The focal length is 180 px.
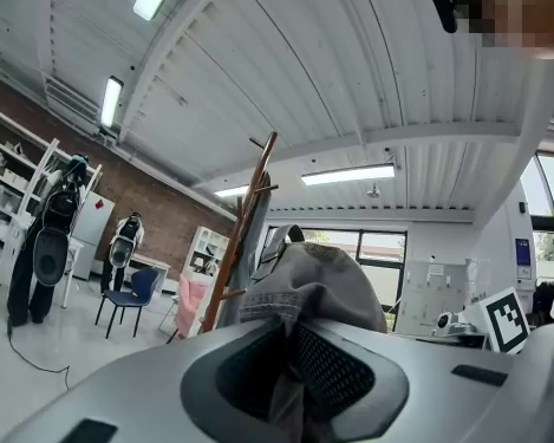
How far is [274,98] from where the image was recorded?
5.935 feet

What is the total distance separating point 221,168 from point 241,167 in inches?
26.22

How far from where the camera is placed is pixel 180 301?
1797mm

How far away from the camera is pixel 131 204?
3402 millimetres

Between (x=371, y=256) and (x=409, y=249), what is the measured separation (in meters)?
0.77

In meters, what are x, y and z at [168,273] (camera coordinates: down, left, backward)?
(1.251, 2.678, -3.948)

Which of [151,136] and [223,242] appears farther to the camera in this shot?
[223,242]

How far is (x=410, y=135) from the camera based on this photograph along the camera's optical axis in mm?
1499

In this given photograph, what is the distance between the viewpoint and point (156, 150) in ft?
11.23

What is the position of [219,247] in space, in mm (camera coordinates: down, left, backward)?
(733, 1652, -4959)

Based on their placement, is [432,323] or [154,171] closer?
[432,323]

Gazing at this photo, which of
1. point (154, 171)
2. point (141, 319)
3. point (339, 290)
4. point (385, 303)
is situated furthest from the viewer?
point (154, 171)

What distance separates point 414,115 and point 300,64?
123.8 cm

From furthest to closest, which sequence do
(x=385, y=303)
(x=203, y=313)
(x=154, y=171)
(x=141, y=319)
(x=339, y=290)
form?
(x=154, y=171) → (x=385, y=303) → (x=141, y=319) → (x=203, y=313) → (x=339, y=290)

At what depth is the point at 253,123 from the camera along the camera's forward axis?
2.26 metres

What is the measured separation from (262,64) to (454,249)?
12.410 ft

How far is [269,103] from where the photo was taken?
1.89 meters

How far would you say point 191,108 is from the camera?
7.190ft

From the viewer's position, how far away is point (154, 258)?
3741 millimetres

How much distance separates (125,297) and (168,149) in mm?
2921

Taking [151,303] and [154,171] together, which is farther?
[154,171]

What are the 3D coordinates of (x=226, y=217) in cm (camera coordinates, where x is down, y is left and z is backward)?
(-11.4, 156.4, -542.4)

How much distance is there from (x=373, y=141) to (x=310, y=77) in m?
0.96
